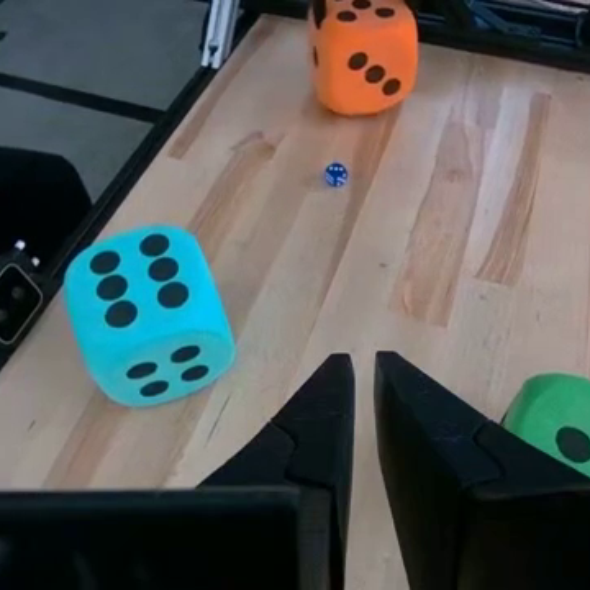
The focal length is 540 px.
In image coordinates, the teal die at pixel (146, 308) lies on the following side of the gripper: left.
The horizontal direction the teal die at pixel (146, 308) must move in the image to reach the tiny blue die at pixel (335, 174) is right.
The teal die at pixel (146, 308) is the target; the vertical direction the tiny blue die at pixel (335, 174) needs to travel in the image is down.
